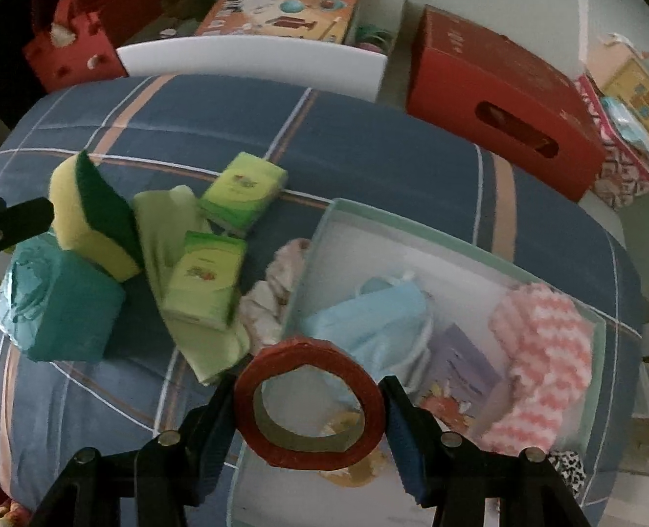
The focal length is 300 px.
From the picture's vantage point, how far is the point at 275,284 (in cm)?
19.8

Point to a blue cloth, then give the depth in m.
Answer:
(375, 314), 0.171 m

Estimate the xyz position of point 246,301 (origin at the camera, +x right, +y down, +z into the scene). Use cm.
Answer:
(-5.2, 2.5, 19.4)

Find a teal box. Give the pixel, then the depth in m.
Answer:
(57, 309), 0.125 m

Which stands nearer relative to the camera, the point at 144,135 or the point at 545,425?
the point at 545,425

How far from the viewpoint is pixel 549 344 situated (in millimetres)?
165

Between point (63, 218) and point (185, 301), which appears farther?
point (185, 301)

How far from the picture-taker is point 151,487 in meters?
0.05

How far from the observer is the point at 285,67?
31.6 centimetres

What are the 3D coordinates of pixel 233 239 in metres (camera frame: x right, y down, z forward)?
(-0.064, -0.018, 0.206)

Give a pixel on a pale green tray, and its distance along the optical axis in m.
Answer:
(399, 221), 0.198 m

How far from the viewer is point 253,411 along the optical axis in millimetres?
96

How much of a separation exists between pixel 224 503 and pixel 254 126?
0.33 metres

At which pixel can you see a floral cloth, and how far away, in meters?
[272,295], 0.194 meters

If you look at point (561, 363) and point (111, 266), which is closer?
point (561, 363)

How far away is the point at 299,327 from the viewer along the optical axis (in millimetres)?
185

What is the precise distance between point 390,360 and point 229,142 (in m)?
0.24

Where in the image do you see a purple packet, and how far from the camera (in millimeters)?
(463, 373), 176 millimeters

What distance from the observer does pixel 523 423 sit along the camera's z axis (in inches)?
6.80

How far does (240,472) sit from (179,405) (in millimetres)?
71

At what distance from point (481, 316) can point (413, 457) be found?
0.564ft

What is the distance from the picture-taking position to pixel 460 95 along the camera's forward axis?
32.7cm

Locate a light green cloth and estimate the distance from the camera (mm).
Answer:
(169,231), 215 mm
